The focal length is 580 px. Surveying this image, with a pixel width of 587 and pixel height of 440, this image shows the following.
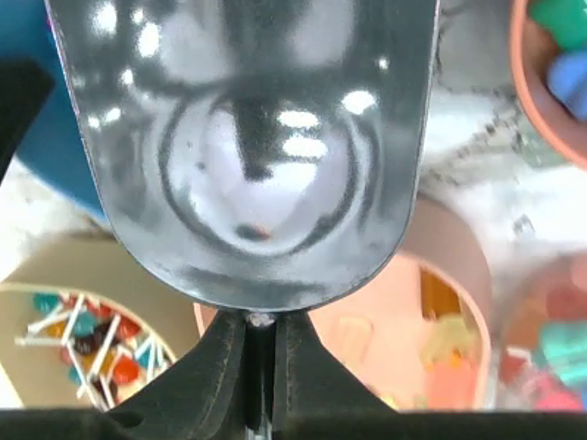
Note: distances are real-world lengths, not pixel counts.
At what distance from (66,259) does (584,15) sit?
20.7cm

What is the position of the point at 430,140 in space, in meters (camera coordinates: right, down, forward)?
(0.046, -0.026, 0.194)

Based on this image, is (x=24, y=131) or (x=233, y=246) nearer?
(x=233, y=246)

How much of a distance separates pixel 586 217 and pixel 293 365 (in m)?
0.137

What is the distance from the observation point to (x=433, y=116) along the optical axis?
0.190m

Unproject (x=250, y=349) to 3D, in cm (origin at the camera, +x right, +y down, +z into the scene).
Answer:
(-0.9, 2.8, 12.3)

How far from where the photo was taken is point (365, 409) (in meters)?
0.081

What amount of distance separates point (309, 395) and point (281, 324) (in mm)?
37

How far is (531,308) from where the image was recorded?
0.198m

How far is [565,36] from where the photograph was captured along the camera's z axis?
0.149 meters

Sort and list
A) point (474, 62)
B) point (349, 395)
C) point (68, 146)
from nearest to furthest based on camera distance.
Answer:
point (349, 395)
point (474, 62)
point (68, 146)

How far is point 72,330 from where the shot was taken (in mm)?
282

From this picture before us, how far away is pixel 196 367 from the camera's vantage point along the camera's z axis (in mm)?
99

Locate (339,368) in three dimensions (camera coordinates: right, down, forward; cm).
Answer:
(0.8, 2.6, 9.9)

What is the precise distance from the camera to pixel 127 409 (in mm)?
82

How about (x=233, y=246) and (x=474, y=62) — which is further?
(x=474, y=62)

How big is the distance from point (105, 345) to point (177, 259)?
0.186m

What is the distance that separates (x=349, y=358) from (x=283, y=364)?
15.6cm

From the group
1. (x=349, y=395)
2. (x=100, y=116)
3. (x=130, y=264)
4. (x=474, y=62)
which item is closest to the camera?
(x=349, y=395)

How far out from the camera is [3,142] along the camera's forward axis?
0.581 feet

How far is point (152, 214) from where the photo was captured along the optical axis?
0.114 metres

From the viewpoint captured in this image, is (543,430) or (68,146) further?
(68,146)

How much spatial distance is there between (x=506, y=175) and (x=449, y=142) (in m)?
0.022
